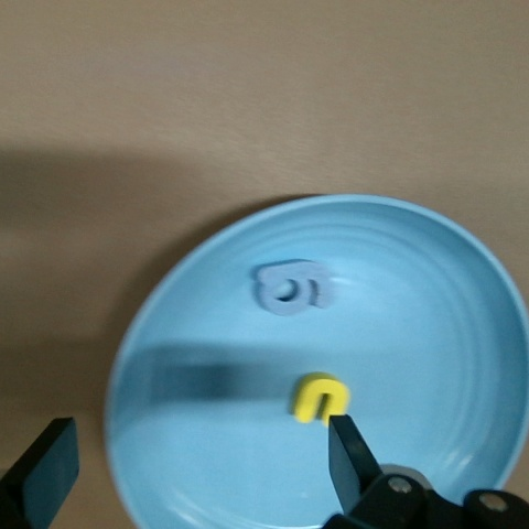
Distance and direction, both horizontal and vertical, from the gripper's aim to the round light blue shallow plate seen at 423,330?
The offset is 10.6 centimeters to the right and 2.3 centimeters up.
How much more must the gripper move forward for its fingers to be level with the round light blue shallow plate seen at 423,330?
That'd be 4.7 centimeters.
